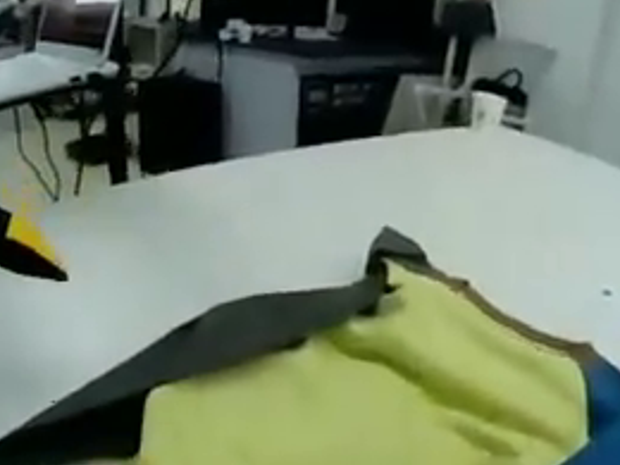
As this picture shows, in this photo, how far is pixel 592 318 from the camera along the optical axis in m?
0.382

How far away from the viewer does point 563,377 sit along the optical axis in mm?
286

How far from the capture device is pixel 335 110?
2297 millimetres

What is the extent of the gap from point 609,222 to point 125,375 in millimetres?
615

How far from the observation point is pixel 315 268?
431 mm

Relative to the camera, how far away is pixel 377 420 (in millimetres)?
254

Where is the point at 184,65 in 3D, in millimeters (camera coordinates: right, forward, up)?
(-708, 2669, 941)

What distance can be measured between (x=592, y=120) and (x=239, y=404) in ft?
8.632

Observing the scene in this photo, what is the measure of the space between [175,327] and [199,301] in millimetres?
40

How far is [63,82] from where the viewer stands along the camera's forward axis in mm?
561

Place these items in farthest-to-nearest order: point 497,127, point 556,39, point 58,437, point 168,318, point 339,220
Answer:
point 556,39, point 497,127, point 339,220, point 168,318, point 58,437

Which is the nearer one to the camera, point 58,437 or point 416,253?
point 58,437

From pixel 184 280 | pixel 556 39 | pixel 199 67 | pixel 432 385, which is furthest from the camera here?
pixel 199 67

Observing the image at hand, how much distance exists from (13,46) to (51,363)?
4.403m

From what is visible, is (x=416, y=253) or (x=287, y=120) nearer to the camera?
(x=416, y=253)

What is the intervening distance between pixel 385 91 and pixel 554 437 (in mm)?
2334

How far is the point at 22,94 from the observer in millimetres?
531

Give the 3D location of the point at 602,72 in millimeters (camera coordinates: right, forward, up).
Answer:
(1472, 2187, 855)

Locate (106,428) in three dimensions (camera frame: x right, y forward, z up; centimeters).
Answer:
(-11.0, 23.8, -10.1)

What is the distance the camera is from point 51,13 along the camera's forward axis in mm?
737

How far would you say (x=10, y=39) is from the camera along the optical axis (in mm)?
3544

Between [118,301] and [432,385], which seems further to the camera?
[118,301]

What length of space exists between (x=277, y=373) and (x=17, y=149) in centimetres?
354.0
